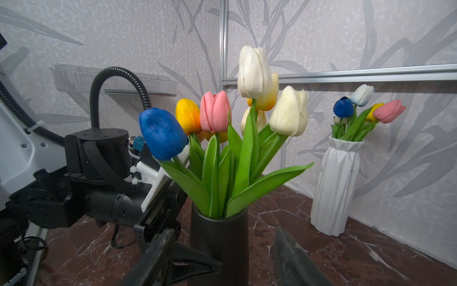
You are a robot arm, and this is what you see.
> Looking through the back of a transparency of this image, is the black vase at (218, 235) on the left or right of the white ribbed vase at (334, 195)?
Right.
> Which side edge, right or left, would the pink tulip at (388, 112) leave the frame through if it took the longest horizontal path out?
Left.
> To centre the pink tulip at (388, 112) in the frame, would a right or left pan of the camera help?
Right.
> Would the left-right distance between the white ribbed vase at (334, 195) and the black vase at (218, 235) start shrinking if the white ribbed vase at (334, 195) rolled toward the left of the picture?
Yes.
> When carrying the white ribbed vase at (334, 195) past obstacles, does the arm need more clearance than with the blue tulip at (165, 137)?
Yes.
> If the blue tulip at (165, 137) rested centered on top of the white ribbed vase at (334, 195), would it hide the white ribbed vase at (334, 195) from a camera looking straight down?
No.
